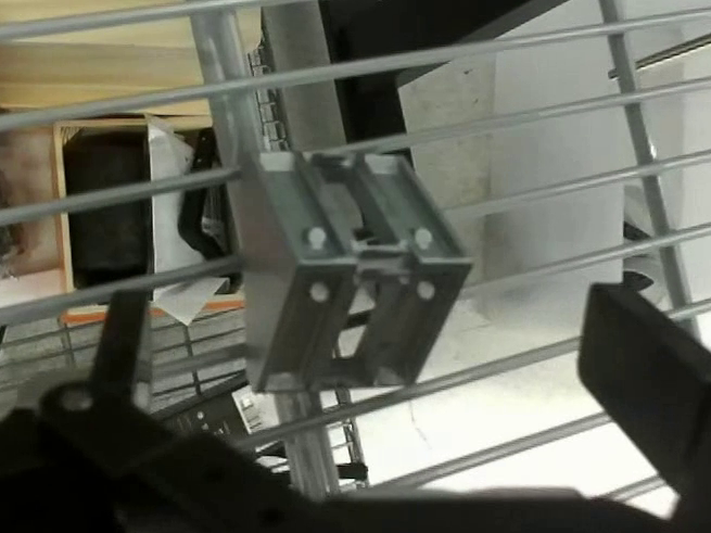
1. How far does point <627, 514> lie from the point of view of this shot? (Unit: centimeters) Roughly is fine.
10 cm
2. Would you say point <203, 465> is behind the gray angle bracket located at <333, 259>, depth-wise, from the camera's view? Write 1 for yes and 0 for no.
0
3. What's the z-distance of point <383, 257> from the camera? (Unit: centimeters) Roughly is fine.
18 cm
